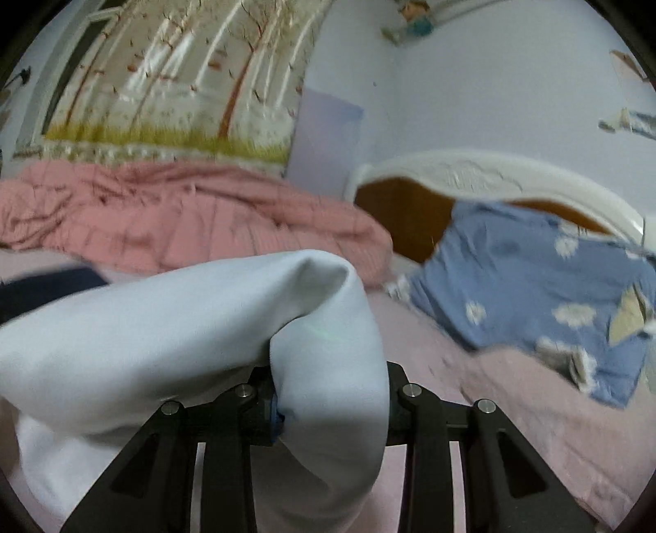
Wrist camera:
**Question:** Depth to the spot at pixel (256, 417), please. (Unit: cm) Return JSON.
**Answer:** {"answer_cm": 6.7}

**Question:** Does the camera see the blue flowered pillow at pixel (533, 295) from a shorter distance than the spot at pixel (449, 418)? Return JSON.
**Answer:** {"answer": false}

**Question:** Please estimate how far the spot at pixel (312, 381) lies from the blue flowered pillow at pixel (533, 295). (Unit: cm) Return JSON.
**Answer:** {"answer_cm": 57.8}

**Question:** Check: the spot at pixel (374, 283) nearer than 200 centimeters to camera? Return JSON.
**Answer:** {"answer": true}

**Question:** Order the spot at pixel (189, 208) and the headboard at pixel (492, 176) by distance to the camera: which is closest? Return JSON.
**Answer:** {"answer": "spot at pixel (189, 208)"}

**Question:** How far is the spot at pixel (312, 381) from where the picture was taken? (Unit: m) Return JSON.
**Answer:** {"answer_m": 0.071}

